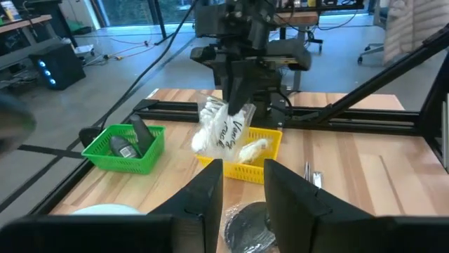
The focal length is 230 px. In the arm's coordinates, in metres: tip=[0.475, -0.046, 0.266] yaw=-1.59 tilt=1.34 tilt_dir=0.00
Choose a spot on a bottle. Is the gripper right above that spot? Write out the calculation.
Bottle: at (145, 138)
Spot straight below the gripper: below the picture
Error right in the picture: about -0.202 m
Error up in the picture: about 0.313 m
Picture right, in the arm's axes = (cos(yaw), sin(yaw)) = (cos(-1.59), sin(-1.59)) = (-0.019, -1.000)
Picture up, in the arm's axes = (-sin(yaw), cos(yaw)) = (1.000, -0.019)
Move = error right * picture right + error up * picture up = -0.202 * (-0.019, -1.000) + 0.313 * (1.000, -0.019) = (0.317, 0.196) m
Goal = tip + move = (0.475, -0.046) + (0.317, 0.196) = (0.792, 0.150) m
Length of the move = sqrt(0.317^2 + 0.196^2) = 0.373 m
Lined up (within 0.02 m)? 0.373 >= 0.02, so no
